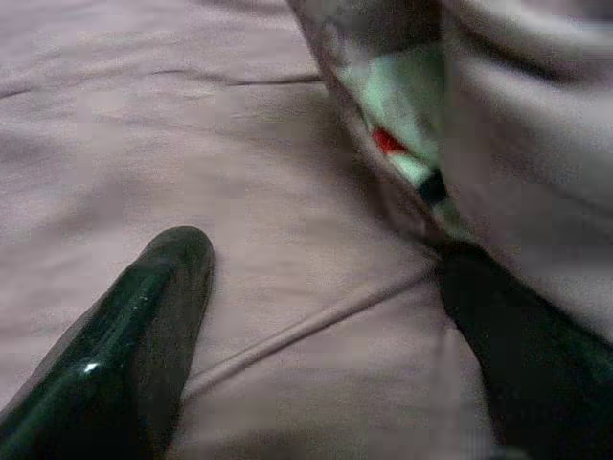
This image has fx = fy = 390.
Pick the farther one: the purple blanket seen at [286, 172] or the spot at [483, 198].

the purple blanket seen at [286, 172]

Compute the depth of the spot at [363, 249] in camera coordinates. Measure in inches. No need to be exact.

4 inches

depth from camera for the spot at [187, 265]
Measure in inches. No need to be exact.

3 inches

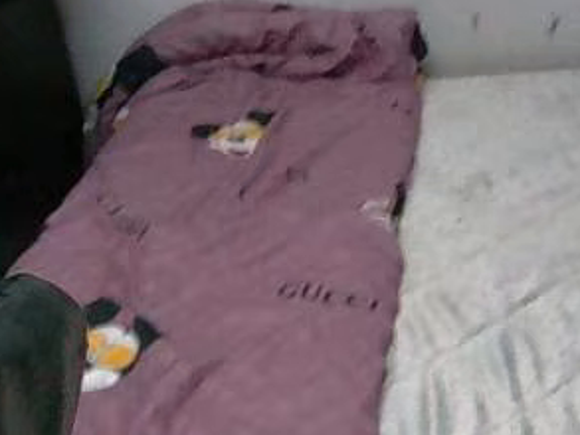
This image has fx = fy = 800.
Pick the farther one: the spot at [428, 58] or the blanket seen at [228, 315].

the spot at [428, 58]

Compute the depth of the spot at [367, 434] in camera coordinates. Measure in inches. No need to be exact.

24 inches

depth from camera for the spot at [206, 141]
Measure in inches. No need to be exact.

45 inches

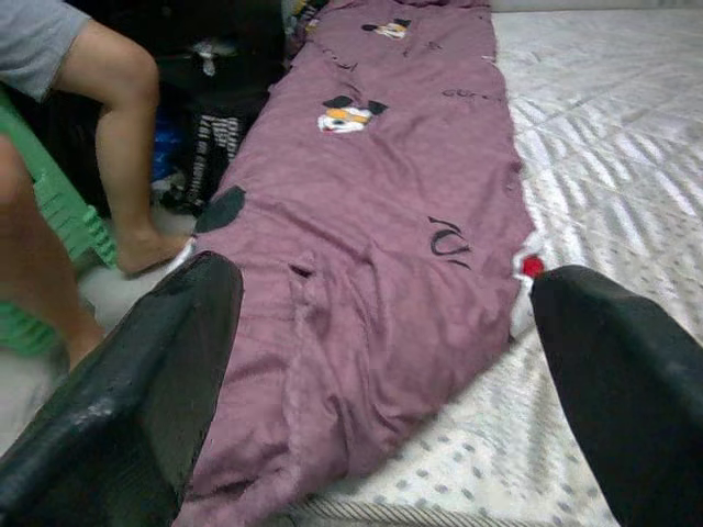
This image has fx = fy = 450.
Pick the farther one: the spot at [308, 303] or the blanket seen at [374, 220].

the blanket seen at [374, 220]

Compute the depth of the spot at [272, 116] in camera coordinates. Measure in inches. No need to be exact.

32 inches

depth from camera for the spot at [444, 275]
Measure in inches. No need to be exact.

16 inches

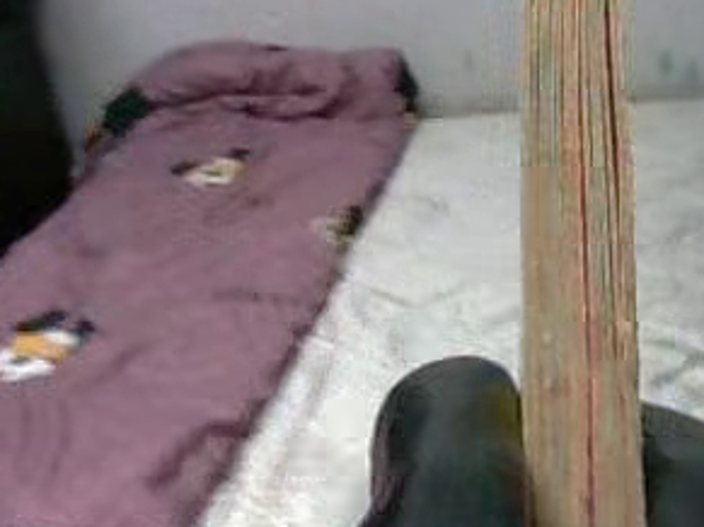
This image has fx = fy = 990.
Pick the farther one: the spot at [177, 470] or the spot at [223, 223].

the spot at [223, 223]

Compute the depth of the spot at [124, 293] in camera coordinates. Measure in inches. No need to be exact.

44 inches

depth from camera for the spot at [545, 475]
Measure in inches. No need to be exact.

3 inches

